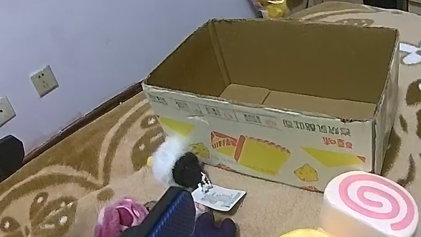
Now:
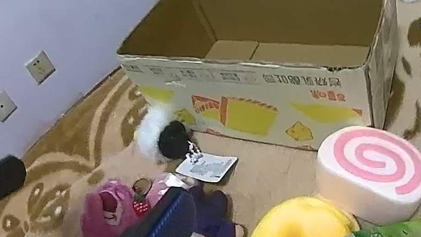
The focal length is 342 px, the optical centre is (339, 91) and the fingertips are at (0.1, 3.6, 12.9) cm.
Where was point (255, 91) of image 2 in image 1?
[272, 134]
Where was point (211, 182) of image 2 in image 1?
[221, 210]
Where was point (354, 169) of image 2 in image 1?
[355, 206]
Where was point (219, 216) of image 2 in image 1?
out of view
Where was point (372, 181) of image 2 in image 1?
[371, 218]
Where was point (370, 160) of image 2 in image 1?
[370, 200]
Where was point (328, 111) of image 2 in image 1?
[336, 156]
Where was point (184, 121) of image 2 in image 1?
[198, 154]
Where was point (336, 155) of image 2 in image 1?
[341, 193]
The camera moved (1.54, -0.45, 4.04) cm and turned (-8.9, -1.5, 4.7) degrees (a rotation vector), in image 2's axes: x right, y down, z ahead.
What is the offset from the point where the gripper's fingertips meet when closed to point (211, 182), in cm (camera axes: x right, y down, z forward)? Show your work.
In image 1: (221, 210)
Lens distortion: significant, but it mostly cancels in the depth
With the camera's turn undone = (221, 210) rotated by (8.9, 1.5, -4.7) degrees = (243, 161)
Disparity in x = 243 - 211 = 32 px
Pixels from centre = 243 - 339 = -96 px
Depth = (focal length * move right - pixels from centre * move ahead) / disparity = (342 * 1.54 - (-96) * 4.04) / 32 = (526.68 - (-387.84)) / 32 = 914.52 / 32 = 28.6 cm
Right of the camera: about -11.5 cm
Down from the camera: about 8.3 cm
From the fingertips = (right, down, depth) - fingertips = (-11.5, 8.3, 28.6) - (0.1, 3.6, 12.9) = (-11.6, 4.7, 15.7) cm
If I closed now, would that point be between the fingertips? no
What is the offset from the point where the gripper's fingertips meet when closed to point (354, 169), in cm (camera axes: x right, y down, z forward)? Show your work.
In image 1: (355, 206)
Lens distortion: too large to triangulate
Estimated depth: about 22.7 cm
Right of the camera = (x - centre x) * depth / focal length = (354 - 339) * 22.7 / 342 = 1.0 cm
Down from the camera = (y - centre y) * depth / focal length = (169 - 91) * 22.7 / 342 = 5.2 cm
From the fingertips = (right, down, depth) - fingertips = (1.0, 5.2, 22.7) - (0.1, 3.6, 12.9) = (0.9, 1.6, 9.8) cm
If I closed now, would that point be between the fingertips? no
